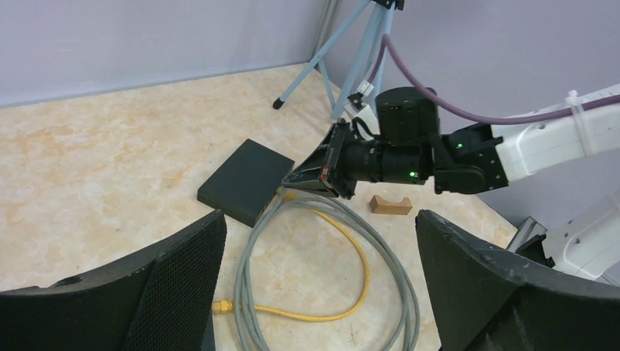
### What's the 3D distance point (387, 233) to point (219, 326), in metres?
0.321 metres

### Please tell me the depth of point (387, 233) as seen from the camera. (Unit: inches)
23.3 inches

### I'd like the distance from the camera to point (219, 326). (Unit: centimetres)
40.4 centimetres

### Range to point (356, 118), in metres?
0.481 metres

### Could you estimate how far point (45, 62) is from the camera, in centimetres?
57.8 centimetres

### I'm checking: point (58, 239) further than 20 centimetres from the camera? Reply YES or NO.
YES

